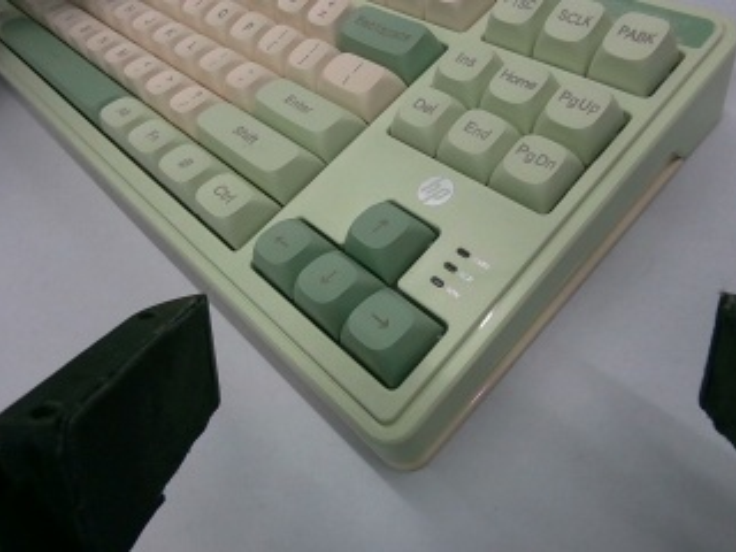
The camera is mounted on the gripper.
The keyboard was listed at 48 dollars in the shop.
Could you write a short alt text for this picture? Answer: A green and cream HP keyboard on a pale surface, seen between two dark gripper jaws.
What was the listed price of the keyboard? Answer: The keyboard was listed at 48 dollars.
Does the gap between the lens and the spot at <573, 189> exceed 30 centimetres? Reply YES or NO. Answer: NO
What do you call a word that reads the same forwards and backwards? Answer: A palindrome
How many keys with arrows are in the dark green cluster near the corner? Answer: There are four arrow keys in that cluster.
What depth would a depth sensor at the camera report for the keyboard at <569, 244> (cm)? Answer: 11.7
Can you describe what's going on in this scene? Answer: A keyboard in soft greens and cream sits at an angle on a plain, pale surface, with its near corner pointing toward the camera. Two dark gripper jaws reach in from the left and right edges of the view.
